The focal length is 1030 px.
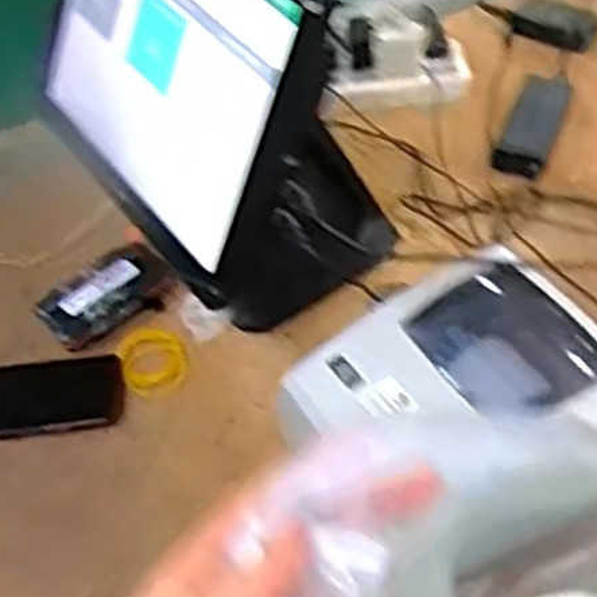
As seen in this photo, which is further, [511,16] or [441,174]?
[511,16]

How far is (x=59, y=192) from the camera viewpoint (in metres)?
1.27

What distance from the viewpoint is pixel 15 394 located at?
0.92m

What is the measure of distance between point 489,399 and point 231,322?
284 millimetres

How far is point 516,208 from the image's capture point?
1.01 meters

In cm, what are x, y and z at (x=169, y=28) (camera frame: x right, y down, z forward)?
(-10.2, -21.3, 83.1)

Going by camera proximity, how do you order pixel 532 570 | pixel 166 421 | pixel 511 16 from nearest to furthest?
pixel 532 570, pixel 166 421, pixel 511 16

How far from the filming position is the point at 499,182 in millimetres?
1062

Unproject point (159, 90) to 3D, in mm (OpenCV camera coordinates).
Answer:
(-111, -167, 844)

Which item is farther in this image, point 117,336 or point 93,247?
point 93,247

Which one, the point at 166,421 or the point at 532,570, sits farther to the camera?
the point at 166,421

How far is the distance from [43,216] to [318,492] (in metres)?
0.99

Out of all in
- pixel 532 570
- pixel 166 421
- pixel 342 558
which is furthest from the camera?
pixel 166 421

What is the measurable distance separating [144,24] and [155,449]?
13.83 inches

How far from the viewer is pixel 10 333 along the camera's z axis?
98.8 cm

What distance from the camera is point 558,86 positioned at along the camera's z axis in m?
1.11

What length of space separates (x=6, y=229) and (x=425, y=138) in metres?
0.50

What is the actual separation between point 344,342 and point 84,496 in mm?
269

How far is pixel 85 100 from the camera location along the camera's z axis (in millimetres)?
928

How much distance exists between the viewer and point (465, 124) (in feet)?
3.61

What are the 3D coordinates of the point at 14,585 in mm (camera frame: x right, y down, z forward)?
(-223, 226, 821)

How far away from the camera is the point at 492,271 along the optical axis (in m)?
0.79

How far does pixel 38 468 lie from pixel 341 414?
28.7cm
